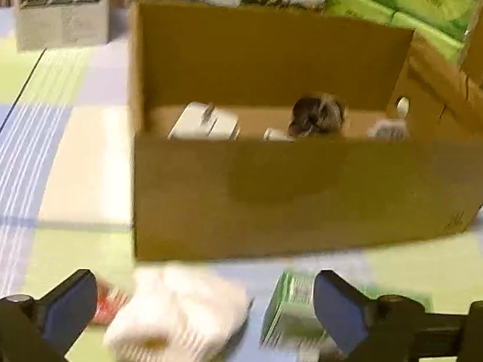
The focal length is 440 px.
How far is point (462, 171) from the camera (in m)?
0.316
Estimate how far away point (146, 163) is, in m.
0.260
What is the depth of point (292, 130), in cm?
46.2
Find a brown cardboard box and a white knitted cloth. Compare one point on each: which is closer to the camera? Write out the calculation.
Brown cardboard box: pixel (245, 197), depth ~ 29.2 cm
White knitted cloth: pixel (181, 315), depth ~ 25.3 cm
Comparison: 25.3 < 29.2
Closer to the camera: white knitted cloth
